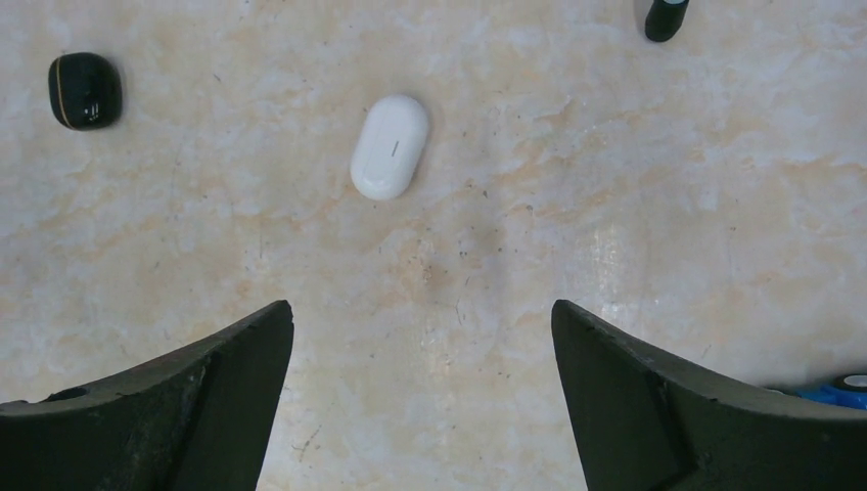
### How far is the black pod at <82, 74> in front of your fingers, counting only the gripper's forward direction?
20.9 cm more.

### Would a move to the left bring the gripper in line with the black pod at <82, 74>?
Yep.

